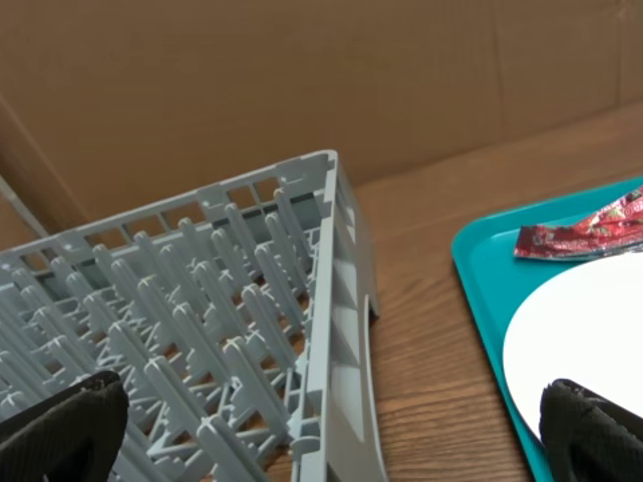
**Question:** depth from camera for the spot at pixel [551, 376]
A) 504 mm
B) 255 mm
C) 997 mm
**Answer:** B

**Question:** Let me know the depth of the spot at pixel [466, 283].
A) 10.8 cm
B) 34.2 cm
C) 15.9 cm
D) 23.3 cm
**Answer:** B

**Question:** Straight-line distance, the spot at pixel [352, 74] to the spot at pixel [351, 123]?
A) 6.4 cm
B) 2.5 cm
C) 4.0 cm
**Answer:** A

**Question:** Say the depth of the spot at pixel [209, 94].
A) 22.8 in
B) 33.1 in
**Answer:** A

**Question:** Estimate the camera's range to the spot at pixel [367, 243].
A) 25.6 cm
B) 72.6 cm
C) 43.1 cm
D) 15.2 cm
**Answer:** C

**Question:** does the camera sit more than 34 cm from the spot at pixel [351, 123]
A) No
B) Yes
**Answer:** B

